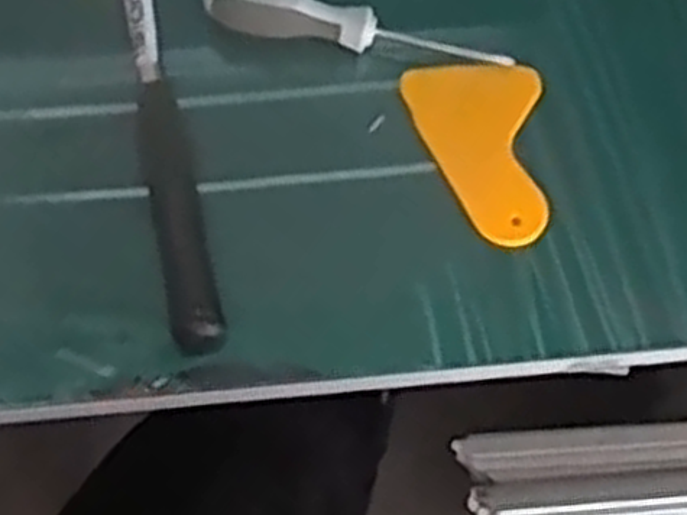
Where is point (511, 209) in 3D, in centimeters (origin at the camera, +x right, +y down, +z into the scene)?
(8.3, -2.4, 56.2)

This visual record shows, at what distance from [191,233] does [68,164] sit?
63.3 cm

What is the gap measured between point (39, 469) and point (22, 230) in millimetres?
263

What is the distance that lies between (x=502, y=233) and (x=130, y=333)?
23.12 inches

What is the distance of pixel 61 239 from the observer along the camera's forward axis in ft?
3.57

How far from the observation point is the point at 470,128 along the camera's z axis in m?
0.57

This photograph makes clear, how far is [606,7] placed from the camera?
750 mm

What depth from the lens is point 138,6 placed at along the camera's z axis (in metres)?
0.57

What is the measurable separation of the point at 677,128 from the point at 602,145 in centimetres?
8.8

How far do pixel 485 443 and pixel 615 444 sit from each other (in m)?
0.08

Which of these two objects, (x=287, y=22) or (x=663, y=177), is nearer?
(x=287, y=22)

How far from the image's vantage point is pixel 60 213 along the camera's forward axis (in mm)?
1101

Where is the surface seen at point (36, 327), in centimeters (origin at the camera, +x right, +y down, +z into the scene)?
(-28.9, 6.6, 106.9)

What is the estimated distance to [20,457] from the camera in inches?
46.20

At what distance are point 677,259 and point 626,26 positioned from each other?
157mm

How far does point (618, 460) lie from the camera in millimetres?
685

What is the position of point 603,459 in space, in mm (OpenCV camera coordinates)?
(156, 121, 686)

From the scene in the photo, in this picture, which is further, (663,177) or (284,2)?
(663,177)

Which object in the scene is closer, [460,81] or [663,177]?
[460,81]

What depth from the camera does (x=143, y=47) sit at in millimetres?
573

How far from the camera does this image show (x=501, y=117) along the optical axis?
57.1 centimetres
